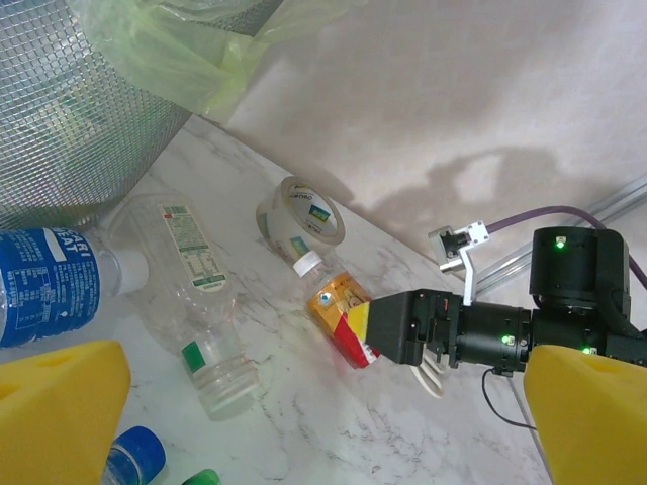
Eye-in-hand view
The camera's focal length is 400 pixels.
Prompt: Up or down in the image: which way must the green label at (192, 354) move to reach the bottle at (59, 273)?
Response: up

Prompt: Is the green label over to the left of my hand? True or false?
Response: true

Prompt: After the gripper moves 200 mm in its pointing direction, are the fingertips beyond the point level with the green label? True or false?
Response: true

